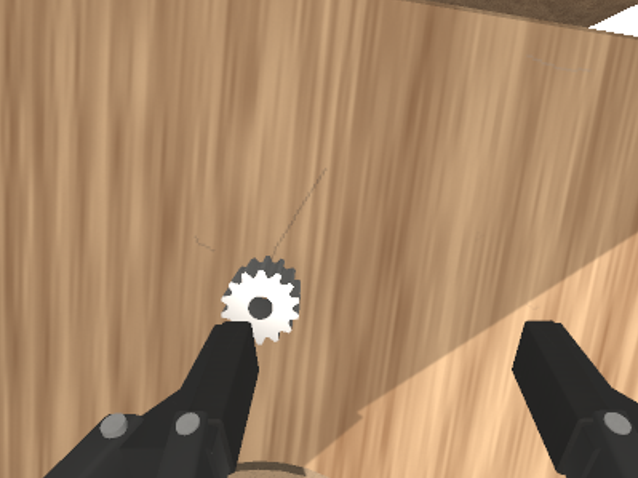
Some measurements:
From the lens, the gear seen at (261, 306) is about 5.1 inches away.
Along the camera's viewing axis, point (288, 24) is 4.7 inches out.
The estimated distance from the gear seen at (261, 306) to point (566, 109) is 4.7 inches.
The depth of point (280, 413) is 5.7 inches.
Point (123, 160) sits 5.0 inches from the camera.
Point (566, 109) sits 5.0 inches from the camera.
